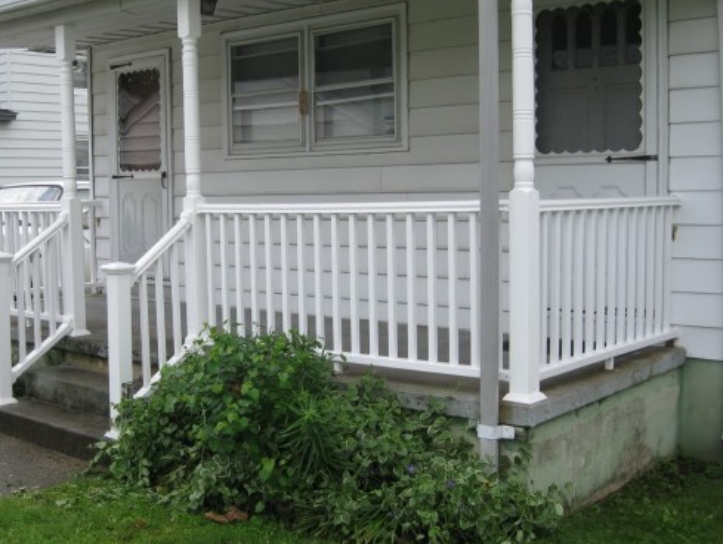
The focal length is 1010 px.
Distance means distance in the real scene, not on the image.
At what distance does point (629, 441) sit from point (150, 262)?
295cm

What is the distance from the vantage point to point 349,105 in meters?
7.53

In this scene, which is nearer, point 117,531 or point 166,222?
point 117,531

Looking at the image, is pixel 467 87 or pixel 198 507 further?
pixel 467 87

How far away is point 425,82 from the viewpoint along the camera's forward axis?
702 cm

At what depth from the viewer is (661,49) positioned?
19.8ft

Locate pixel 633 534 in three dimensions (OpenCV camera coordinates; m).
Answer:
(1.28, 1.24, 4.82)

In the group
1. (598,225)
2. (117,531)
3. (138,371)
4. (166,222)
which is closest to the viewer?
(117,531)

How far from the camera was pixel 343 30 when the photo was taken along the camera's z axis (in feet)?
24.6

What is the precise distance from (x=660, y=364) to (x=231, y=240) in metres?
3.98

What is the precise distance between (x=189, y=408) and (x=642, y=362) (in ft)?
8.40

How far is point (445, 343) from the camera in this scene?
6.40 metres

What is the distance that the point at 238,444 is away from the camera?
4.88 meters

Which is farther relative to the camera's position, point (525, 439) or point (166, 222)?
point (166, 222)

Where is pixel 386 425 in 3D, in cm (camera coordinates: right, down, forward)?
(12, 74, 491)

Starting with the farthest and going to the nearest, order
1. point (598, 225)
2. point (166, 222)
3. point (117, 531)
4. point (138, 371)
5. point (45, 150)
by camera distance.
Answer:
point (45, 150), point (166, 222), point (138, 371), point (598, 225), point (117, 531)

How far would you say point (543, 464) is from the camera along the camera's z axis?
16.2ft

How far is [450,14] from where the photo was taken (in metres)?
6.87

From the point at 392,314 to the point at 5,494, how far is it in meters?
2.31

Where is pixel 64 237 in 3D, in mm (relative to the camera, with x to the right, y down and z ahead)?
(-2159, -252, 7232)

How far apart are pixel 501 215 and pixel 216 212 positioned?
1.72 metres

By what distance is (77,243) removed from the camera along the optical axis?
7267 mm

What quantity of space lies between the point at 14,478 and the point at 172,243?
1636 millimetres
